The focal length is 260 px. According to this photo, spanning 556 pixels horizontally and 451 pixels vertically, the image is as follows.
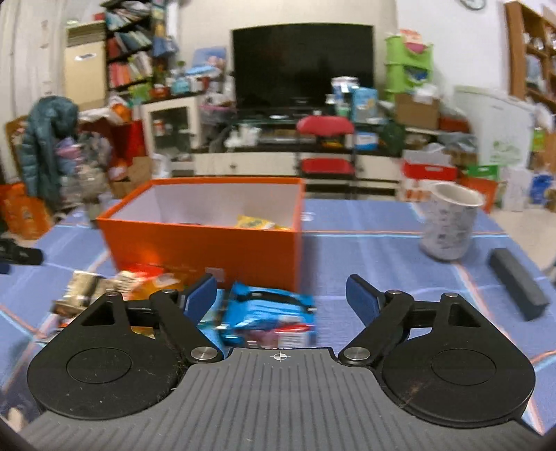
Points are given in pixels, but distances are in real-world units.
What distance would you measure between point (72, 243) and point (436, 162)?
1.741 metres

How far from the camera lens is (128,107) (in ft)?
5.313

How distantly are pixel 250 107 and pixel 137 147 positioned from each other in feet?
3.010

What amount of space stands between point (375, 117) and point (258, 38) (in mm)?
987

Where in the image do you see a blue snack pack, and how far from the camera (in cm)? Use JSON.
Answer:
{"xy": [269, 314], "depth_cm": 26.1}

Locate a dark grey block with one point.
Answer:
(518, 283)

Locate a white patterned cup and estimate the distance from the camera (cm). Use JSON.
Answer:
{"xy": [448, 222], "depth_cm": 33.3}

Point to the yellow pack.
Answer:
(259,222)

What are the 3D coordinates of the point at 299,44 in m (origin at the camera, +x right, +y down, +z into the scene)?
(0.111, -1.189, 1.498)

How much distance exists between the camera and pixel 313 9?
63.29 inches

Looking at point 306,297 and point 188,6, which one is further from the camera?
point 188,6

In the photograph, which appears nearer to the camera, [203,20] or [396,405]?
[396,405]

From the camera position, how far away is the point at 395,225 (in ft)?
1.577

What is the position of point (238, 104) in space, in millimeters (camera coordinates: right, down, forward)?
(-335, -839, 1786)

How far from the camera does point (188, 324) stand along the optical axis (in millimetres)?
70

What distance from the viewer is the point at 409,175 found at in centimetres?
134.9

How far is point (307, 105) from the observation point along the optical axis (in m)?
1.702

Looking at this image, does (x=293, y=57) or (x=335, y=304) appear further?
(x=293, y=57)

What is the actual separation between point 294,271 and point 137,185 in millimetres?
1552

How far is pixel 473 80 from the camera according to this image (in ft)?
5.034

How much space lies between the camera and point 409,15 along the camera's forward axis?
1.440m
